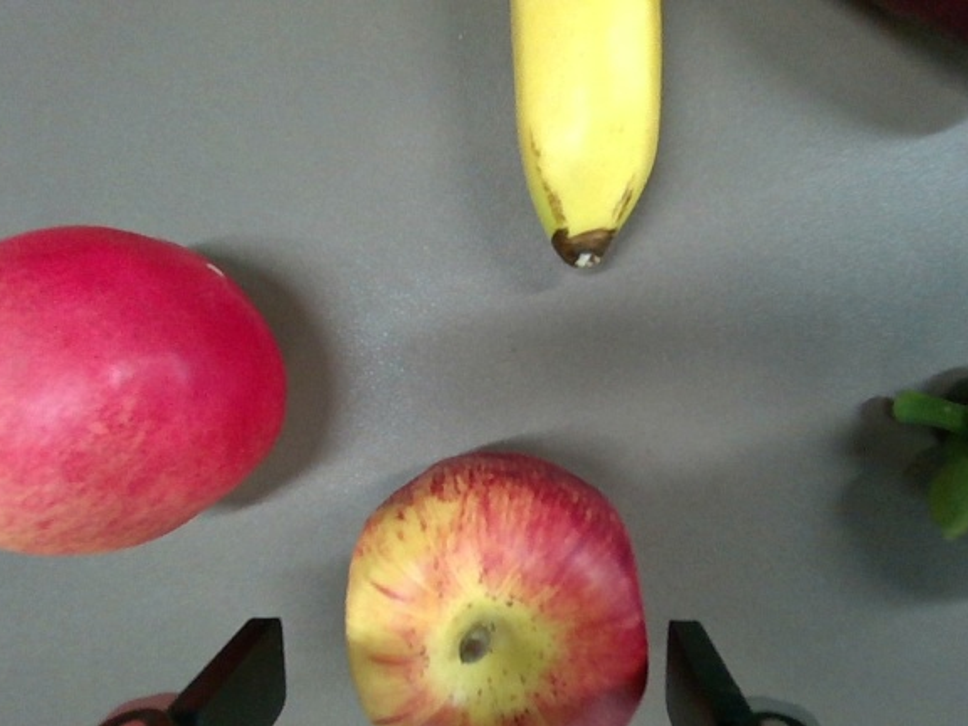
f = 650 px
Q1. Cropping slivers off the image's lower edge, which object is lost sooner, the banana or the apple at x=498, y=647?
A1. the apple

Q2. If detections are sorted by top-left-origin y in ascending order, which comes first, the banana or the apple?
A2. the banana

